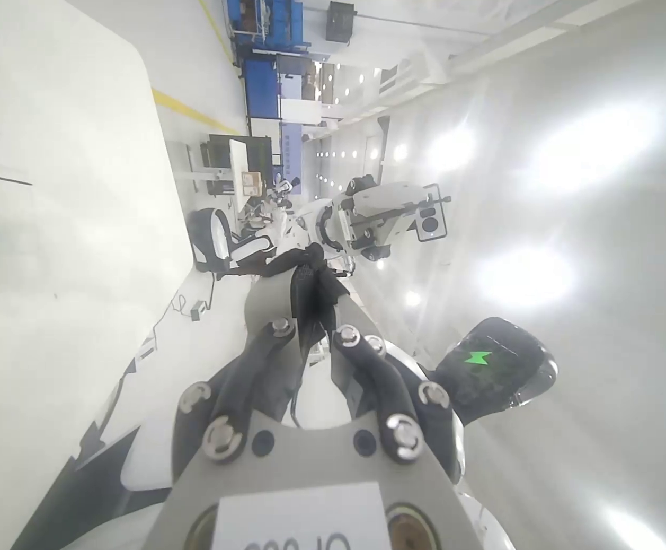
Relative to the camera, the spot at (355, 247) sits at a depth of 24.6 centimeters.
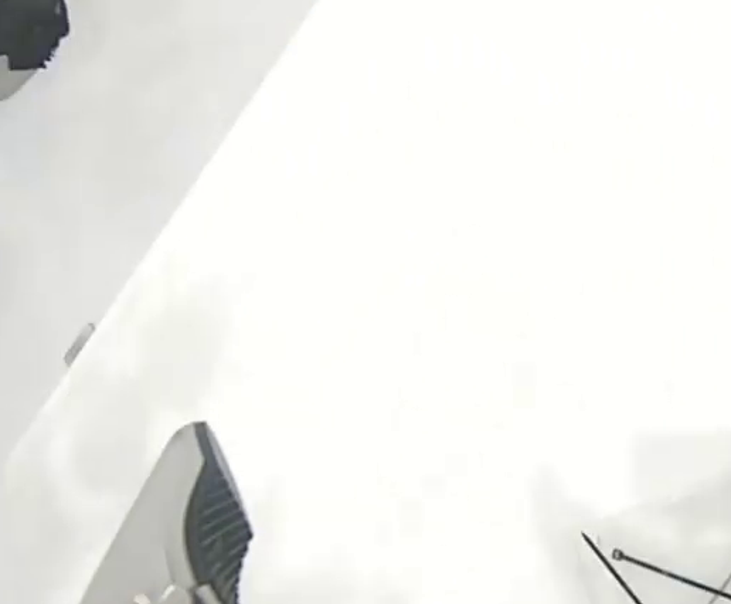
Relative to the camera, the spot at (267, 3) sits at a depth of 162.0 centimeters.
